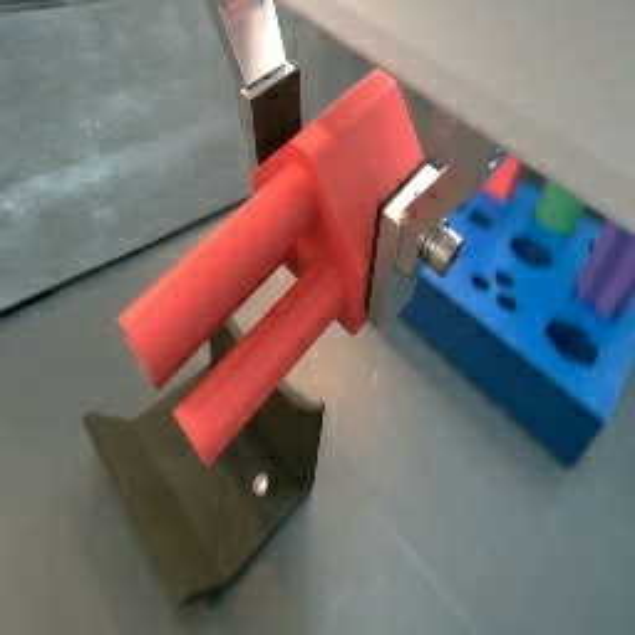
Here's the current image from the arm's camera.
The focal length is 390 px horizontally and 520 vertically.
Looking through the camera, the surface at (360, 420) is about 0.32 meters away.
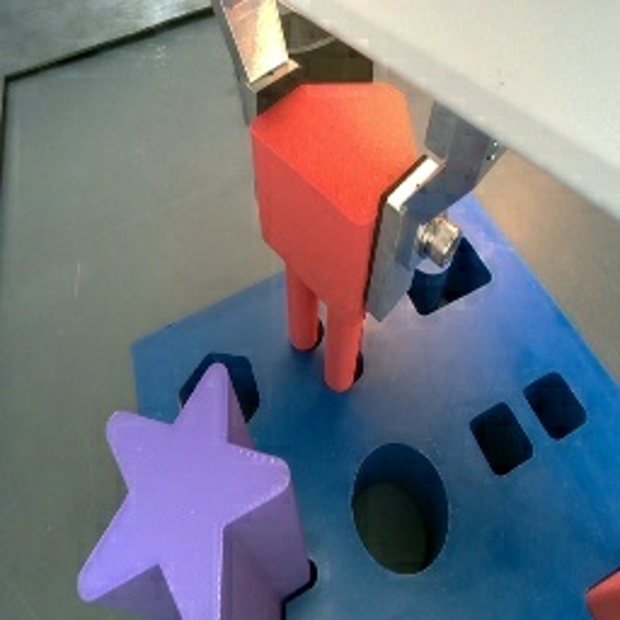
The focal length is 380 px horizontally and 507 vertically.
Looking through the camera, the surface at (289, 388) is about 0.20 meters away.
